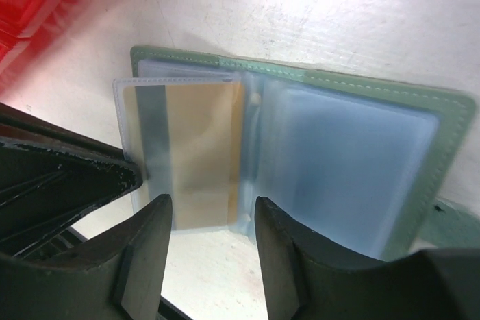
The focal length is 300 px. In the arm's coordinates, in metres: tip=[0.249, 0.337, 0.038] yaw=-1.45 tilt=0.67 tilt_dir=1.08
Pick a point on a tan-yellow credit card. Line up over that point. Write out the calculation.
Tan-yellow credit card: pixel (200, 151)
Going straight down, the gripper lands at: (227, 186)
Error right in the image ≈ -0.010 m
Error up in the image ≈ 0.022 m
Image right, in the arm's axes = (cos(yaw), sin(yaw)) = (cos(-1.45), sin(-1.45)) = (0.121, -0.993)
Image up, in the arm's axes = (-sin(yaw), cos(yaw)) = (0.993, 0.121)
Move = error right × image right + error up × image up = -0.010 × (0.121, -0.993) + 0.022 × (0.993, 0.121) = (0.021, 0.013) m
New position = tip + move = (0.249, 0.337) + (0.021, 0.013) = (0.270, 0.350) m
Distance to move = √(0.021² + 0.013²) = 0.025 m
Lined up before moving (within 0.02 m)? 0.025 ≥ 0.02, so no
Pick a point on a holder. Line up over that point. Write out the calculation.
Holder: pixel (368, 85)
Going straight down, the gripper lands at: (227, 186)
Error right in the image ≈ 0.056 m
Error up in the image ≈ 0.060 m
Image right, in the arm's axes = (cos(yaw), sin(yaw)) = (cos(-1.45), sin(-1.45)) = (0.121, -0.993)
Image up, in the arm's axes = (-sin(yaw), cos(yaw)) = (0.993, 0.121)
Move = error right × image right + error up × image up = 0.056 × (0.121, -0.993) + 0.060 × (0.993, 0.121) = (0.066, -0.048) m
New position = tip + move = (0.249, 0.337) + (0.066, -0.048) = (0.315, 0.289) m
Distance to move = √(0.066² + (-0.048)²) = 0.082 m
Lined up before moving (within 0.02 m)? 0.082 ≥ 0.02, so no
